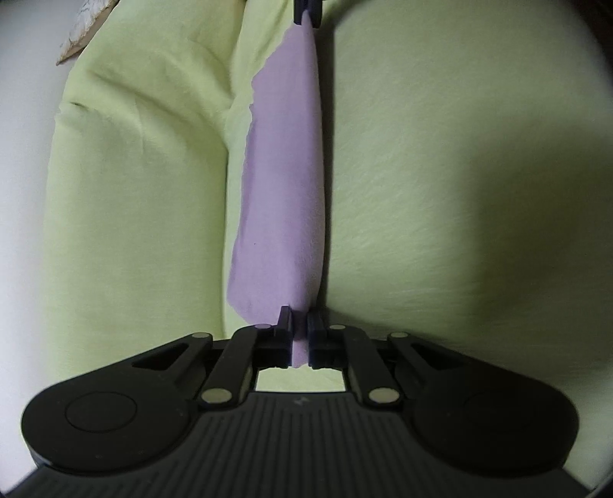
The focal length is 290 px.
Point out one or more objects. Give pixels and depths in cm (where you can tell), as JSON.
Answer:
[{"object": "green sheet", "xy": [440, 184], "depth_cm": 11.6}, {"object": "purple cloth", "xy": [283, 184]}]

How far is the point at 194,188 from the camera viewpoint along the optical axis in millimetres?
549

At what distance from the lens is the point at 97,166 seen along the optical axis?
0.460 metres

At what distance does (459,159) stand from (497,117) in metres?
0.027

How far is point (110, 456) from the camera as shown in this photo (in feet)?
0.114

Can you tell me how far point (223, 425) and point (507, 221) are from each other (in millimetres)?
112

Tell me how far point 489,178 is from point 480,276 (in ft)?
0.131

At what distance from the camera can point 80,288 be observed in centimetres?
45.1

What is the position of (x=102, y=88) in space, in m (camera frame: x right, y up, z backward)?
(-0.442, 0.368, -0.447)

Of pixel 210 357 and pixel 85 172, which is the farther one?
pixel 85 172

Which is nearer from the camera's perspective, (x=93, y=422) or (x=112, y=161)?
(x=93, y=422)

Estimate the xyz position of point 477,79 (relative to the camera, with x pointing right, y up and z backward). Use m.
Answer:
(0.078, 0.075, -0.089)

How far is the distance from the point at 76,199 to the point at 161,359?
572mm

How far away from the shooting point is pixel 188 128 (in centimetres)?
55.7

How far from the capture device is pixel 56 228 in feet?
1.416

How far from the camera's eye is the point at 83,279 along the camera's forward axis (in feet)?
1.491

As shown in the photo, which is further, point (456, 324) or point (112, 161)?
point (112, 161)

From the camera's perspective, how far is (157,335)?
51.4cm
